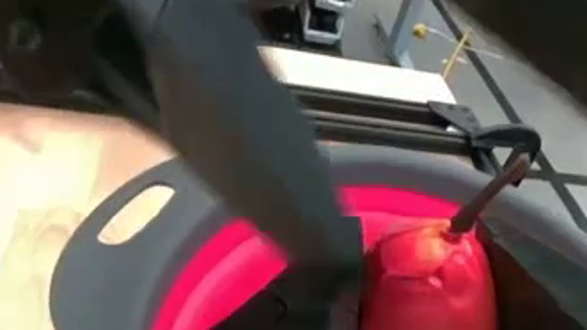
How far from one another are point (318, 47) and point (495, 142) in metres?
1.677

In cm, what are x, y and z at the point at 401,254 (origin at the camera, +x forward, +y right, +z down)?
(8.8, 1.7, 1.4)

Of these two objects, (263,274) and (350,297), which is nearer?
(350,297)

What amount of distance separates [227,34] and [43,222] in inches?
16.89

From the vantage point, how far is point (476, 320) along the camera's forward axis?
0.085m

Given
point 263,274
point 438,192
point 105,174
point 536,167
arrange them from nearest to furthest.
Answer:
point 263,274, point 438,192, point 105,174, point 536,167

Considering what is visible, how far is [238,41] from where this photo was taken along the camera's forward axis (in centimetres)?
7.3

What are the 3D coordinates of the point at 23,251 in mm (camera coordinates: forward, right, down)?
(436, -191, 61)

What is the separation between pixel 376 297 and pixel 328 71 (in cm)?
64.2

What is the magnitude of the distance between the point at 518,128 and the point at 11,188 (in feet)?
1.668

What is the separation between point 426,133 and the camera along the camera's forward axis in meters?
0.642

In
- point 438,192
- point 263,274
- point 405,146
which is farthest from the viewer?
point 405,146

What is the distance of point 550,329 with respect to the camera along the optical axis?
0.068 meters

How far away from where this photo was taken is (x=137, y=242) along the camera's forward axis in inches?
7.24

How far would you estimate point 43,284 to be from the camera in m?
0.418

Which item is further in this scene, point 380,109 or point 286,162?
point 380,109

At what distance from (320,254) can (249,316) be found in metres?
0.014

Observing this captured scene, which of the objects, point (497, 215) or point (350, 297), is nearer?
point (350, 297)

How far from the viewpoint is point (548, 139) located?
8.221 feet

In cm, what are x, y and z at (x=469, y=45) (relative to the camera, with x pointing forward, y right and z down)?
(311.4, 99.7, -67.7)

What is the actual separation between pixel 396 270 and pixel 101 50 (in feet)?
0.198

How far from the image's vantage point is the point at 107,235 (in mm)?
186

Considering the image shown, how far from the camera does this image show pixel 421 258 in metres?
0.086
